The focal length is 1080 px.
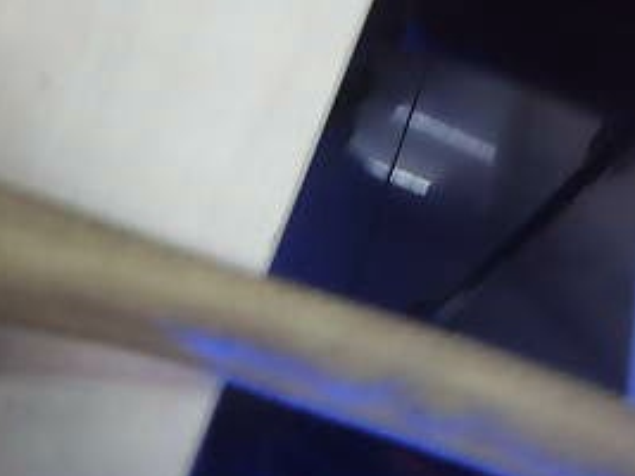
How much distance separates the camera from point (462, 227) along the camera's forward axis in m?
1.26

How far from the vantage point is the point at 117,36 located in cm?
26.8

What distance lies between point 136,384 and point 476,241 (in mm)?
1048

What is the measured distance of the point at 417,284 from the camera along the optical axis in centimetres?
119.1

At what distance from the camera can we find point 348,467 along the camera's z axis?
104.2 cm

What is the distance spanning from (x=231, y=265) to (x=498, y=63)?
654 millimetres

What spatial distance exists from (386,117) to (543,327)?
335 mm

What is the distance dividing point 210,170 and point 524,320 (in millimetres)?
919

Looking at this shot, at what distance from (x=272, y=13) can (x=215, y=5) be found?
0.051 feet

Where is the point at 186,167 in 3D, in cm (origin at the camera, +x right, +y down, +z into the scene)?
(-3.1, -1.7, 25.5)

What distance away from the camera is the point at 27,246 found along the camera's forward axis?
0.20 metres

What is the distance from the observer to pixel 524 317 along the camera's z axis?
1140mm

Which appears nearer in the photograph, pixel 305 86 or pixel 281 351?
pixel 281 351

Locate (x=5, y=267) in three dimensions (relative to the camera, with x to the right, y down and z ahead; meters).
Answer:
(-0.059, 0.005, 0.199)

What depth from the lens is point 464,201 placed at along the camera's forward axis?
4.181 ft

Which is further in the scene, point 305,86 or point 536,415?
point 305,86

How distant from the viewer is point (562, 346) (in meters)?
1.14

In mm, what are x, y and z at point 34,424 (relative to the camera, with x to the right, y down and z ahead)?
(-57, 37, 211)

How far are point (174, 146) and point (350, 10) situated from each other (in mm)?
69

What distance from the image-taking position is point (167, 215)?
24.6cm
